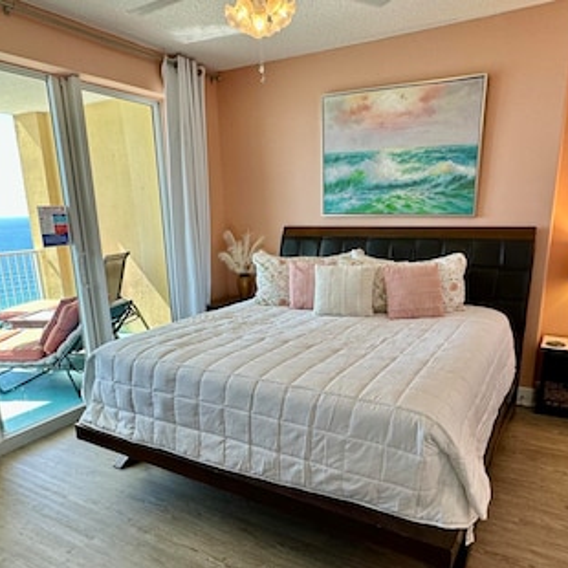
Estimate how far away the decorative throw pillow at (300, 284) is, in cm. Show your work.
Edge pixels: (301, 259), (301, 309)
Physical span ≈ 35.8 cm
Apparent span = 309 - 259 = 50 px
Focal length ≈ 460 px
Depth = focal length × physical span / apparent span = 460 × 35.8 / 50 = 329.4 cm
